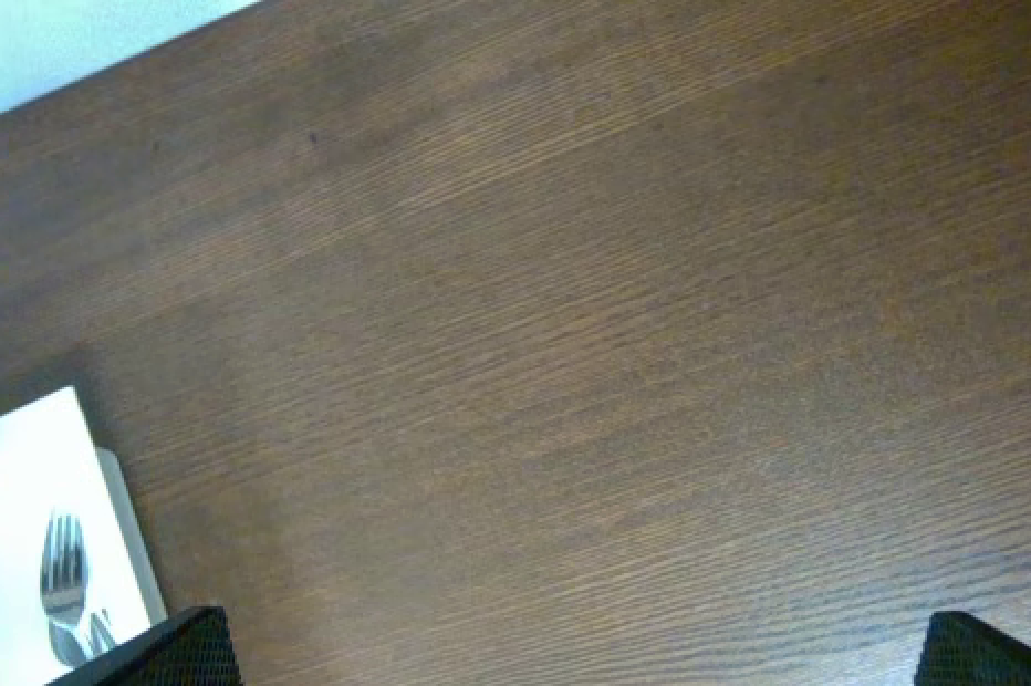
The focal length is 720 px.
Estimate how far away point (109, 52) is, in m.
0.396
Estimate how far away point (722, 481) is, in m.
0.343
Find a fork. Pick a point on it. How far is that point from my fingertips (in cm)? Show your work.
Where the fingertips would meet: pixel (567, 646), depth ≈ 9.5 cm
Fork: pixel (67, 560), depth ≈ 36.1 cm
Ahead = object depth - fingertip depth = 36.1 - 9.5 = 26.6 cm
Right of the fingertips ≈ -25.5 cm
Down from the fingertips ≈ 5.6 cm
Straight-line distance = sqrt(ahead^2 + right^2 + down^2) = sqrt(26.6^2 + (-25.5)^2 + 5.6^2) = 37.3 cm
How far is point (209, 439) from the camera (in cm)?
37.9
